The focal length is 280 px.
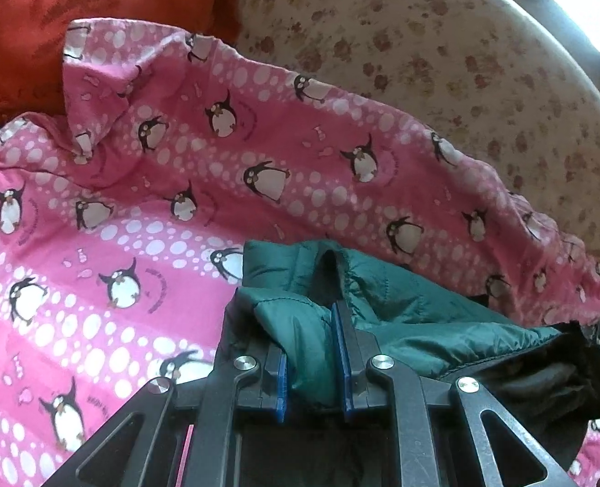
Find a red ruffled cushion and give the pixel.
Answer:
[76,8]

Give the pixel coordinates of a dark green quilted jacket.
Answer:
(410, 310)

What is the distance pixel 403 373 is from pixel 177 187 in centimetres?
33.5

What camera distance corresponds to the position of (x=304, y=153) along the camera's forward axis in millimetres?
326

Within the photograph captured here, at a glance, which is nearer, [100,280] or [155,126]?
[100,280]

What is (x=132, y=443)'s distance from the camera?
0.156ft

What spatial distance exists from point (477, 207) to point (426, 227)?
3.25 inches

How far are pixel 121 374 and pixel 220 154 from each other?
262mm

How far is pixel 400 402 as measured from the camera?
0.194 ft

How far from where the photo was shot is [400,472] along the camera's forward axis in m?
0.04

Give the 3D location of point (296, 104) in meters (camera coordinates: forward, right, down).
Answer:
(0.301, -0.005, -0.162)

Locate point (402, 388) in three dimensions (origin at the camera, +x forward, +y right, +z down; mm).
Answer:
(64, 27, 39)

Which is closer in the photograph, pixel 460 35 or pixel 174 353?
pixel 174 353

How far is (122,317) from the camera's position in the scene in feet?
0.68

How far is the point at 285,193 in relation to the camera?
13.09 inches

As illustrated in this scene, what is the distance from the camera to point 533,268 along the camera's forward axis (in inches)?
13.47

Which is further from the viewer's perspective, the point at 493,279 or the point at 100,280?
the point at 493,279

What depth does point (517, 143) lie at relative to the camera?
1.031 feet

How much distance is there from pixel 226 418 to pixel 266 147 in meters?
0.31

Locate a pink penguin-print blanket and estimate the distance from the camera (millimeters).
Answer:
(122, 227), 275 millimeters
